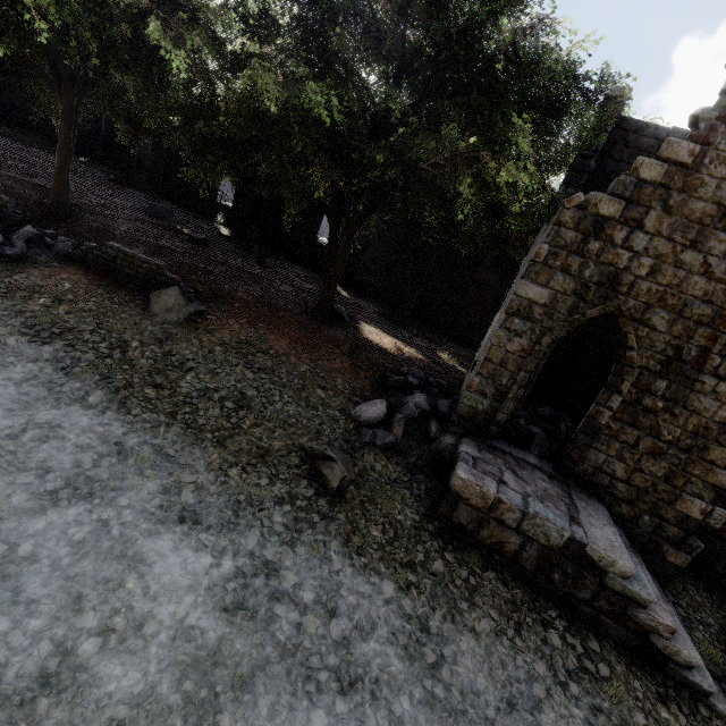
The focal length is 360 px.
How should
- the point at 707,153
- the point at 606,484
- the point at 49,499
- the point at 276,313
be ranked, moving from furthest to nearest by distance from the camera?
the point at 276,313 → the point at 606,484 → the point at 707,153 → the point at 49,499

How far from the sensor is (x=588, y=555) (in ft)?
22.0

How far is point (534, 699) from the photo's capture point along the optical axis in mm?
5547

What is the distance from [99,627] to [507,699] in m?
5.75

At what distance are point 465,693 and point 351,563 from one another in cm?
238

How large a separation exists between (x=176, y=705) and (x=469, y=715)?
12.6 ft

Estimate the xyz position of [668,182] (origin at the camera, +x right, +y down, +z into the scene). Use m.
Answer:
(5.99, -3.55, 7.12)

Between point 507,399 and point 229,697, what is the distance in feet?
24.7

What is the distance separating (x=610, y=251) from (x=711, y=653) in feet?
27.4

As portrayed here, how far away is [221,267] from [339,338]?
5996 mm

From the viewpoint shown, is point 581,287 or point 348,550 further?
point 581,287

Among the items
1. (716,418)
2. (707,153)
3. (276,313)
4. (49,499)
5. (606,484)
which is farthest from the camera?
(276,313)

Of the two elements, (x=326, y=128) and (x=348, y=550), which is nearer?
(x=348, y=550)

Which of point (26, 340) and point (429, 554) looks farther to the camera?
point (26, 340)

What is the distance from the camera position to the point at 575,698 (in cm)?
577

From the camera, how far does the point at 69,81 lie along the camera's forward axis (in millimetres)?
10953

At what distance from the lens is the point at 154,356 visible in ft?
28.3

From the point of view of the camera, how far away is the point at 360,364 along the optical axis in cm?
1116

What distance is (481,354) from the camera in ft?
35.2

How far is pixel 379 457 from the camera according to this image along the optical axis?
8.57m

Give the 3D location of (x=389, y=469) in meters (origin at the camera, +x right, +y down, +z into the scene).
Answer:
(0.62, 2.45, 8.39)

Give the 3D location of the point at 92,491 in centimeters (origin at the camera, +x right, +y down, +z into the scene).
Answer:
(-425, 202, 571)

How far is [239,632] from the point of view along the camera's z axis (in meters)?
4.91
